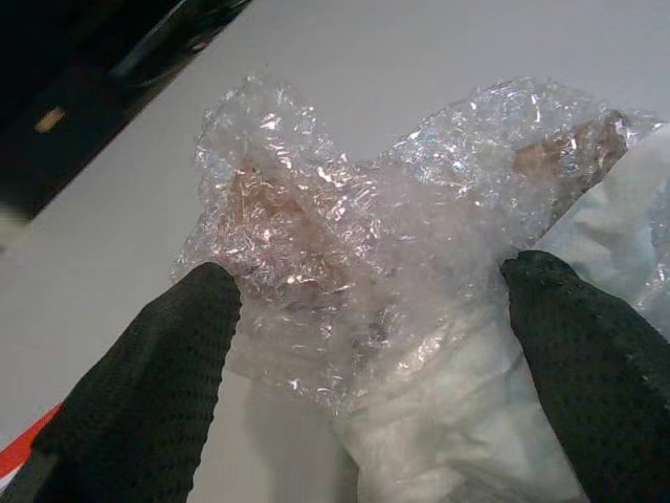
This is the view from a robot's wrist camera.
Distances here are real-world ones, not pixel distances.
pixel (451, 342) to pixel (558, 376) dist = 2.5 cm
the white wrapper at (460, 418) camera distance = 9.2 cm
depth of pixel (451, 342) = 9.8 cm
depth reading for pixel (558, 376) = 7.8 cm
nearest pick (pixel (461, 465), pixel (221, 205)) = Pixel (461, 465)
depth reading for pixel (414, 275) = 10.1 cm
